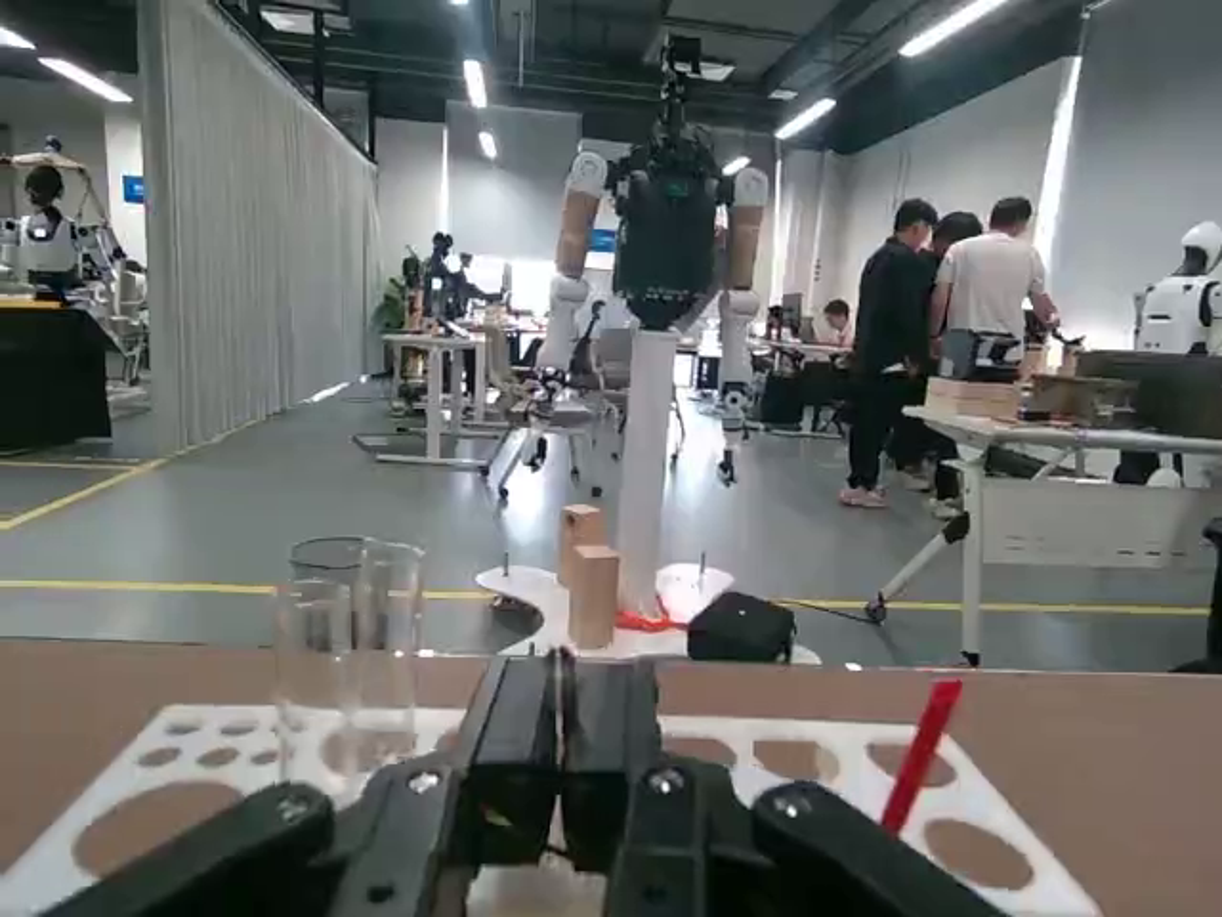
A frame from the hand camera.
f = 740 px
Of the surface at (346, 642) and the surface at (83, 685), the surface at (346, 642) is higher.
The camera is 0.212 m above the table.
